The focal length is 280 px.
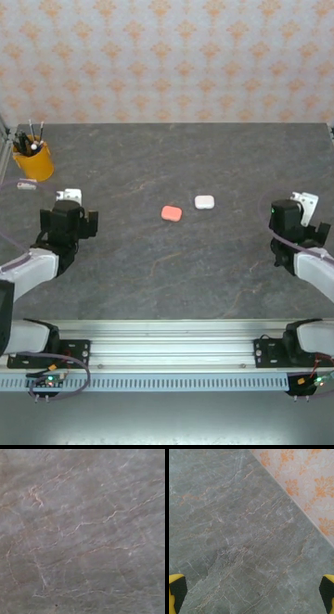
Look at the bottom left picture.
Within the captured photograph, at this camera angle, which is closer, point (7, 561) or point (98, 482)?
point (7, 561)

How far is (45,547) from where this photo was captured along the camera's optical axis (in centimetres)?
20.2

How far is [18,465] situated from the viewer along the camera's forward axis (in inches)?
9.65

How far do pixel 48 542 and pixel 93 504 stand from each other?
0.147 ft

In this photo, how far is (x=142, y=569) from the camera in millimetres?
186

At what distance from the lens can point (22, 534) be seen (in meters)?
0.209

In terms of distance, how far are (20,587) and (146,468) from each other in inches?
5.20

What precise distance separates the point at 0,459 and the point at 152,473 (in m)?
0.134

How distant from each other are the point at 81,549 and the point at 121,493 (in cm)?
5.5

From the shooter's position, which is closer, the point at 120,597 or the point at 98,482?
the point at 120,597

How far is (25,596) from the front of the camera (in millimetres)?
185

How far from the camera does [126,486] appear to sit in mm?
220

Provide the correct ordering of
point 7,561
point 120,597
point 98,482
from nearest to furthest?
point 120,597, point 7,561, point 98,482

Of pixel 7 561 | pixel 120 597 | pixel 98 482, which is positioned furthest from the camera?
pixel 98 482

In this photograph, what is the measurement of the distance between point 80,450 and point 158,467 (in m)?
0.067

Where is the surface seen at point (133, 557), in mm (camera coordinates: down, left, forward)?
(17, -33, 191)

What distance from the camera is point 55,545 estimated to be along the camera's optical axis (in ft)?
0.661

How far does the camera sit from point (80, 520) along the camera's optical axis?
209 millimetres

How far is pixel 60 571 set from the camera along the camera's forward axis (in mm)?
191

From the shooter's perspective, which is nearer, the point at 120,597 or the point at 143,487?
the point at 120,597

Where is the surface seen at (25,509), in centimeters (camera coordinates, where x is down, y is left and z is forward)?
(-1.8, 4.6, 22.0)

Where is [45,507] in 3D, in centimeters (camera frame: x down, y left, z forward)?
(-1.8, 2.9, 21.9)

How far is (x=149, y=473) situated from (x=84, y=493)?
2.04 inches
